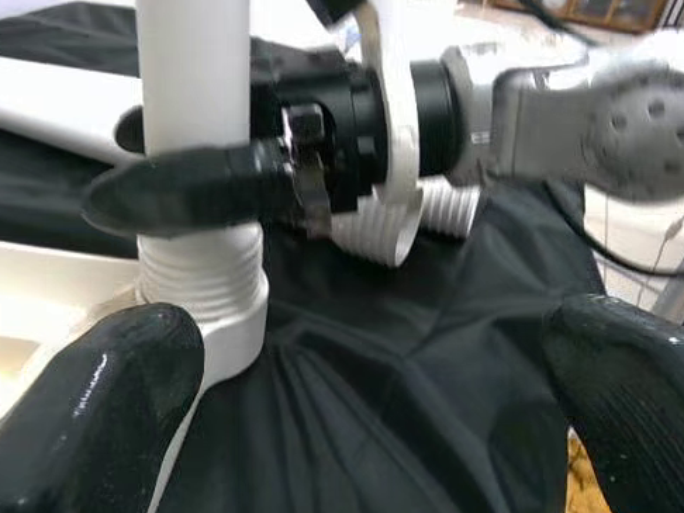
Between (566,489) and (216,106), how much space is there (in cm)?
20.0

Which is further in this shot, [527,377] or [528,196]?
[528,196]

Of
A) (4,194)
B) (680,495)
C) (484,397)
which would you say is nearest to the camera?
(680,495)

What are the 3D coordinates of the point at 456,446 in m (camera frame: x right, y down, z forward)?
(0.046, 0.077, 0.228)

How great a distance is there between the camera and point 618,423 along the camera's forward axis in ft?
0.256

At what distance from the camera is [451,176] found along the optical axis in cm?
23.8

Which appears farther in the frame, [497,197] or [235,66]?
[497,197]

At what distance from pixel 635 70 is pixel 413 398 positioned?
0.494 feet

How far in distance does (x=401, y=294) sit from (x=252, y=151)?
0.147m

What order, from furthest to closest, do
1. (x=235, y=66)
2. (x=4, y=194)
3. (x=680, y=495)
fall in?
(x=4, y=194), (x=235, y=66), (x=680, y=495)

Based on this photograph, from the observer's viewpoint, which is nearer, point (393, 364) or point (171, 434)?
point (171, 434)

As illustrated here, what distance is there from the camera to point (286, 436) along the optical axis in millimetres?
223

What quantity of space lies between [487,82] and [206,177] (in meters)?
0.110

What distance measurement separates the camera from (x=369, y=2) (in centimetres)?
20.3

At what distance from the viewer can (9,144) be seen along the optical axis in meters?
0.405

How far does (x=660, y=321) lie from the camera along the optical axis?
0.080 metres

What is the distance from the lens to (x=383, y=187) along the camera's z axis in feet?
0.722

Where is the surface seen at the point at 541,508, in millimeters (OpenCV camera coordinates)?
(76, 96, 217)

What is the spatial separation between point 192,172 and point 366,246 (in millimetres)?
141

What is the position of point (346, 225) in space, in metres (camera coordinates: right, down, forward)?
(0.003, -0.016, 0.308)

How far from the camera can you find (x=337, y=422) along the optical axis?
232 mm

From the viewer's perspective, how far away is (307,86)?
207 mm

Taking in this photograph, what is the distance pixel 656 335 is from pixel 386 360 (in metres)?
0.196
